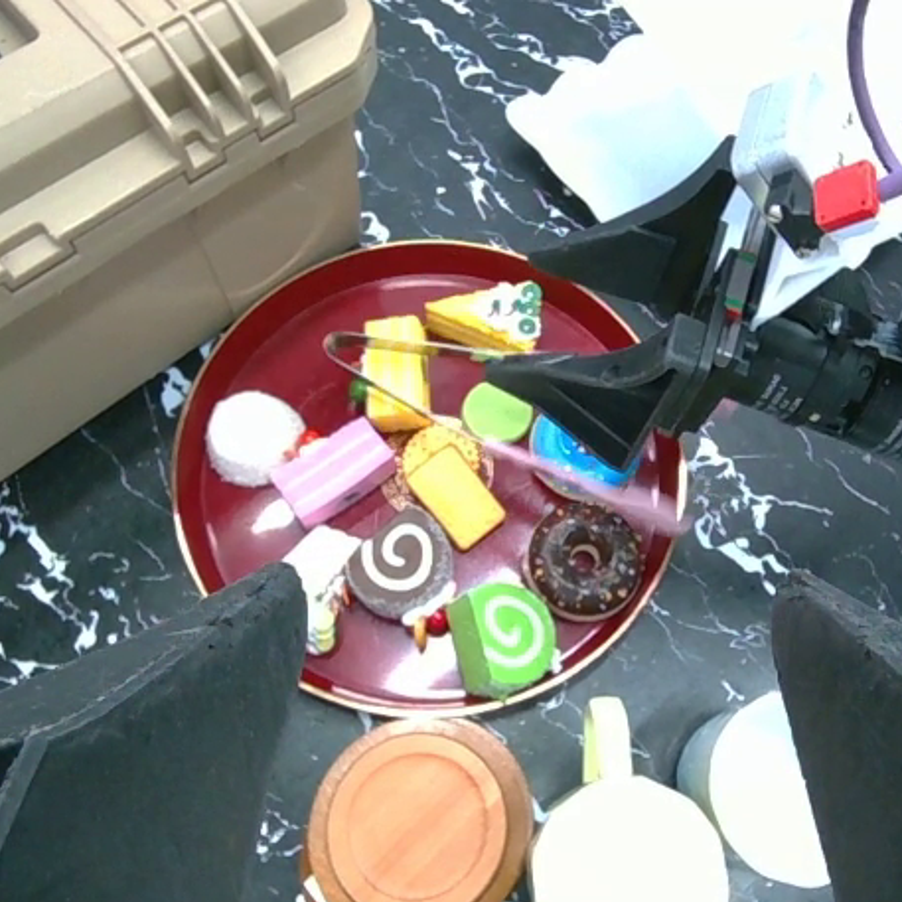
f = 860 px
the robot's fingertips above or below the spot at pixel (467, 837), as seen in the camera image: above
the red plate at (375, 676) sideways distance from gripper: 9.5 centimeters left
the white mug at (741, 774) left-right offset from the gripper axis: 9.2 centimeters right
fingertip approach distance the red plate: 14.0 centimeters
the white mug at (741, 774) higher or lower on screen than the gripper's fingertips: lower
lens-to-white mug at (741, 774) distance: 39.9 centimeters
